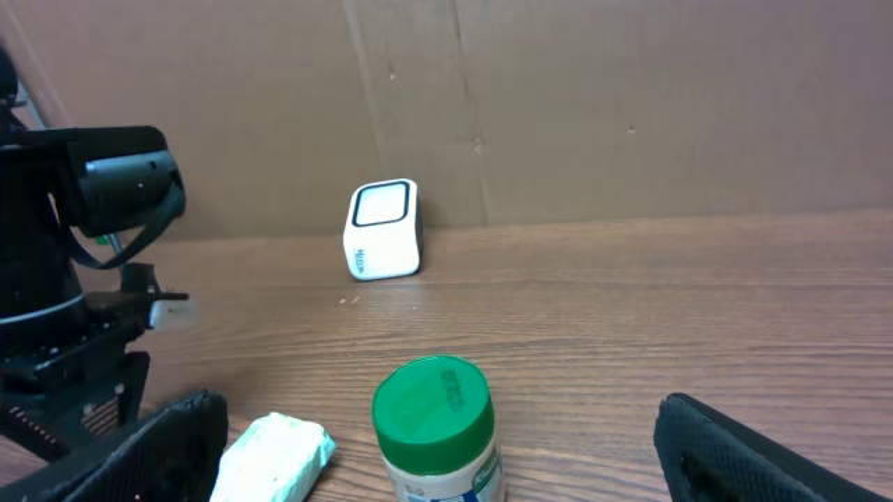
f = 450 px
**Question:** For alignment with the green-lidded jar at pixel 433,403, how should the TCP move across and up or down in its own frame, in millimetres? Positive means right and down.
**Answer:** -6, 104

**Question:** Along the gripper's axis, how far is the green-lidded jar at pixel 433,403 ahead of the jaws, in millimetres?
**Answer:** 113

